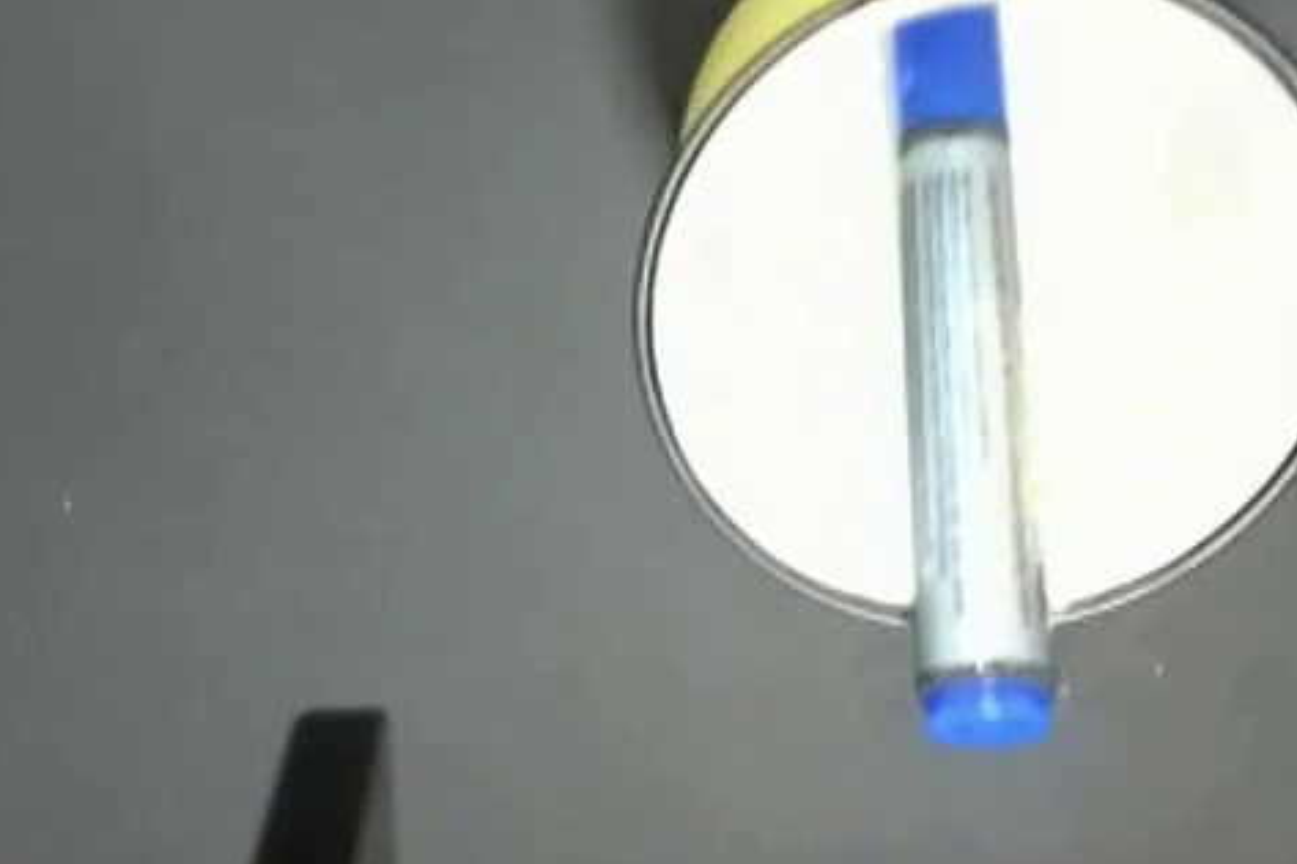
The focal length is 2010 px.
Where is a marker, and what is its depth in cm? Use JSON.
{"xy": [969, 385], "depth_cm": 28.1}
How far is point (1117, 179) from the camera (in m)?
0.268
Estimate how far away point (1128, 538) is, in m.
0.288
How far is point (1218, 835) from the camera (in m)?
0.411
